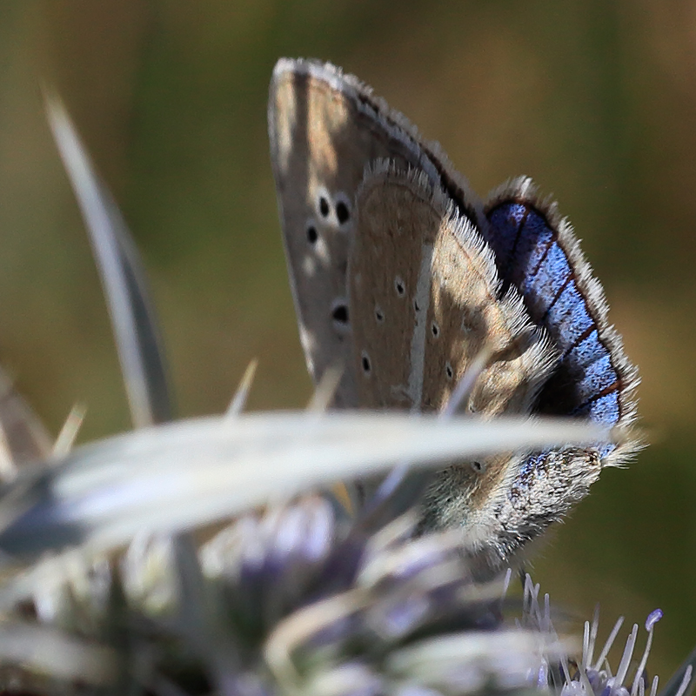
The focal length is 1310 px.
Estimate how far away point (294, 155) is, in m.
0.046
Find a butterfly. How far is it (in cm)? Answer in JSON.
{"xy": [442, 299], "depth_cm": 4.2}
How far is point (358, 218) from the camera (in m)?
0.045
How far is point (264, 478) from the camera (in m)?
0.025
